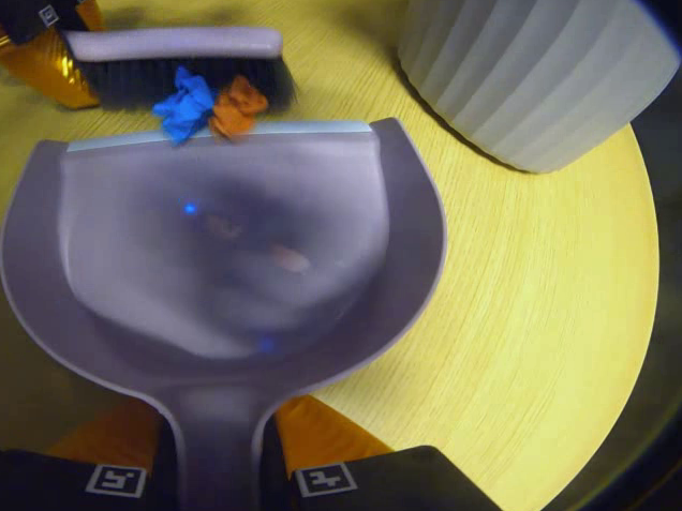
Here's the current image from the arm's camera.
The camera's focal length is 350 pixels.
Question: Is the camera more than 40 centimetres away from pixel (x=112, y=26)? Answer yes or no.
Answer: No.

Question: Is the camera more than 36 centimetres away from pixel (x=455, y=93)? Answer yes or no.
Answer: No.

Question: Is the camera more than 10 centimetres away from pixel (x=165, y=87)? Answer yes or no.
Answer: Yes.

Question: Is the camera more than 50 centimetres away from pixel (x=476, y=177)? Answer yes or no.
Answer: No.

